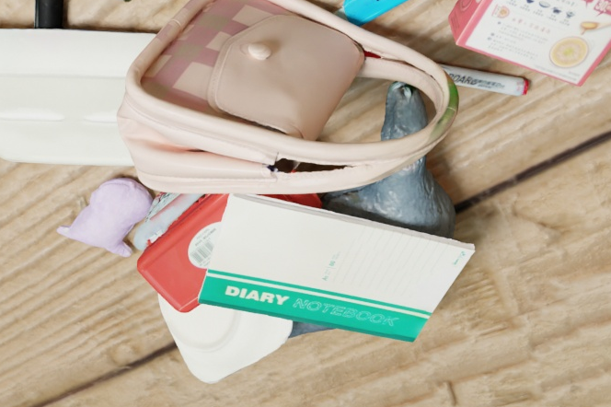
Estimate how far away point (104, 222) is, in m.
0.858
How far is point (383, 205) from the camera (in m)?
0.738
